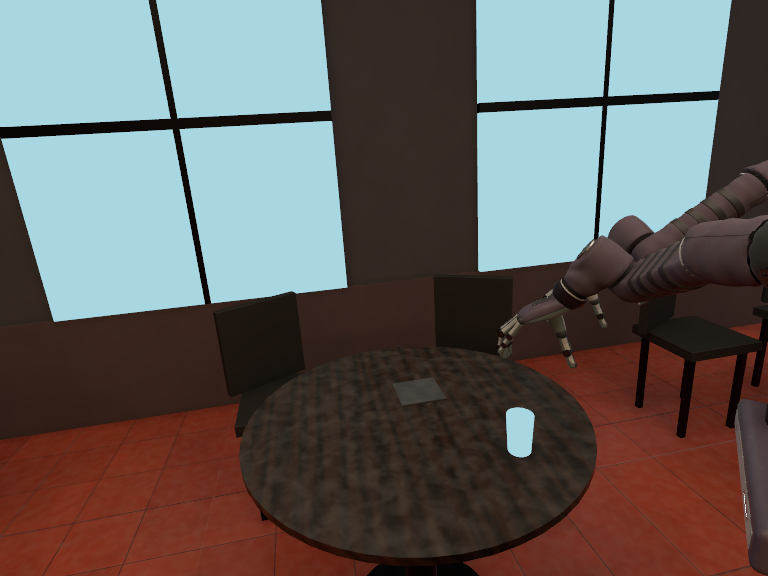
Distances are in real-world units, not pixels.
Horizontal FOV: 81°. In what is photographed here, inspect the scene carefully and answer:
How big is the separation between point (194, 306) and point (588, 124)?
272.8cm

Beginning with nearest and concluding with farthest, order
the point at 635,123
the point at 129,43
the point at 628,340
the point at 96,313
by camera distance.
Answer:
the point at 129,43, the point at 96,313, the point at 635,123, the point at 628,340

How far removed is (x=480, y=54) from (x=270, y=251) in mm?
1706

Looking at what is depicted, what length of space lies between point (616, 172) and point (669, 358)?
1348mm

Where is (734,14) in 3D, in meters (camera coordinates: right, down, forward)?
(2.280, -1.779, 2.950)

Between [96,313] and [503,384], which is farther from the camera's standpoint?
[96,313]

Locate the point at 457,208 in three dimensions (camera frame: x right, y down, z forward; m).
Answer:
(0.476, -0.514, 2.935)

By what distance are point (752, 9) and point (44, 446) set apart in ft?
17.00

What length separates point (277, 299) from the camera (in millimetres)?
2087

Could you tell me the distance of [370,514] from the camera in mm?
951

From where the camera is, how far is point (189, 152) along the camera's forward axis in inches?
98.80

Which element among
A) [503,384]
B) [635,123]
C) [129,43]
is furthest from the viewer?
[635,123]

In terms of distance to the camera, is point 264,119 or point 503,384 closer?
point 503,384

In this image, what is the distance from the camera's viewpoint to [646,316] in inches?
92.69

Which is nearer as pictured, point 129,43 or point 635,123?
point 129,43

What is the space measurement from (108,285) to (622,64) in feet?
11.14

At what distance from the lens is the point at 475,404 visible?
1333 millimetres

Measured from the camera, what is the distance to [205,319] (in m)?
2.78

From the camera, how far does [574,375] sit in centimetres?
303.0

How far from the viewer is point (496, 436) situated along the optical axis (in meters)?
1.18

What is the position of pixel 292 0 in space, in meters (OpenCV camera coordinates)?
(-0.487, -1.529, 2.412)

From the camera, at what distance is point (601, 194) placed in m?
3.06

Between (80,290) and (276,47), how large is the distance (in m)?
1.75
